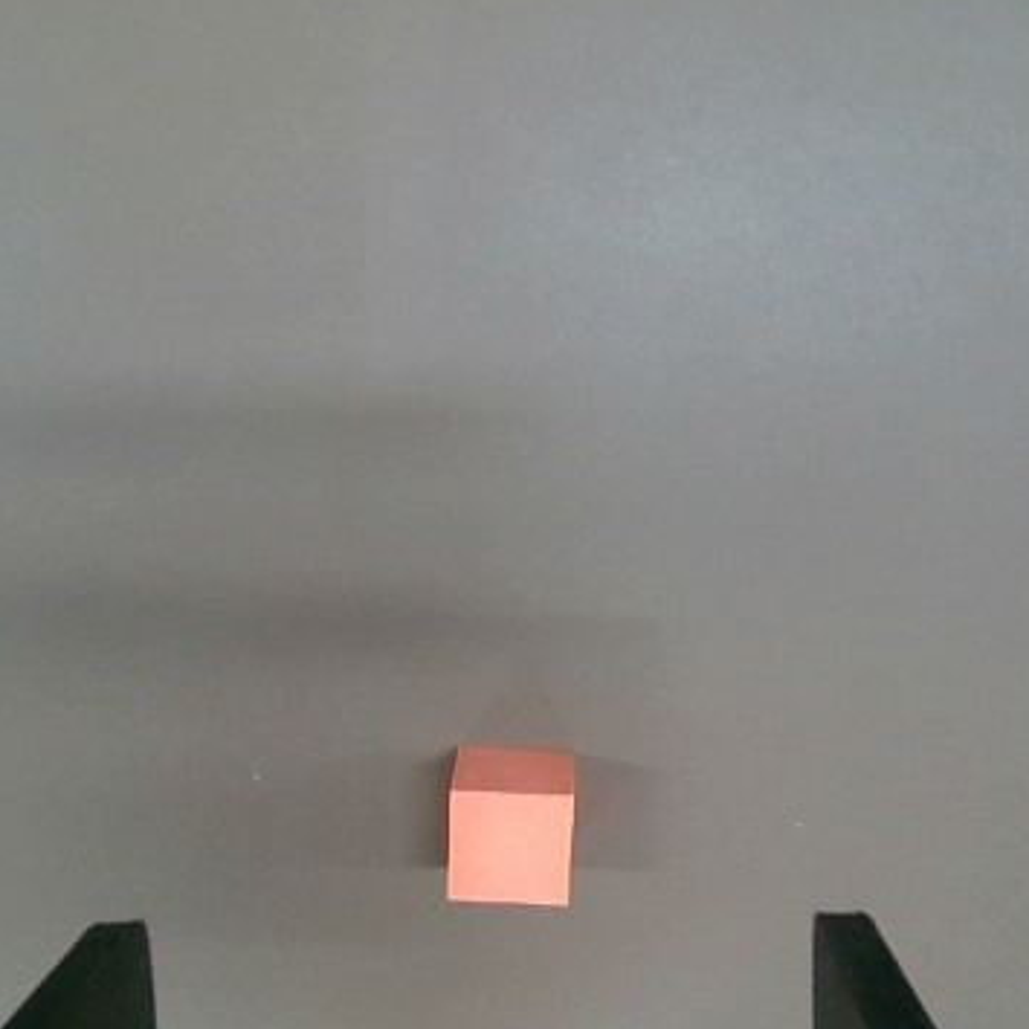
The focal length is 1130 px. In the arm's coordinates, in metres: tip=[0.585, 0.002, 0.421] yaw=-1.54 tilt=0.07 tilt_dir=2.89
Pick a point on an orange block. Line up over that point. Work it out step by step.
Orange block: at (514, 792)
Going straight down, the gripper lands at: (544, 496)
Error right in the picture ≈ -0.015 m
Error up in the picture ≈ -0.140 m
Picture right, in the arm's axes = (cos(yaw), sin(yaw)) = (cos(-1.54), sin(-1.54)) = (0.031, -1.000)
Picture up, in the arm's axes = (-sin(yaw), cos(yaw)) = (1.000, 0.031)
Move = error right · picture right + error up · picture up = -0.015 · (0.031, -1.000) + (-0.140) · (1.000, 0.031) = (-0.140, 0.011) m
New position = tip + move = (0.585, 0.002) + (-0.140, 0.011) = (0.445, 0.013) m
Distance to move = √((-0.140)² + 0.011²) = 0.140 m
Already lined up (within 0.02 m)? 0.140 ≥ 0.02, so no
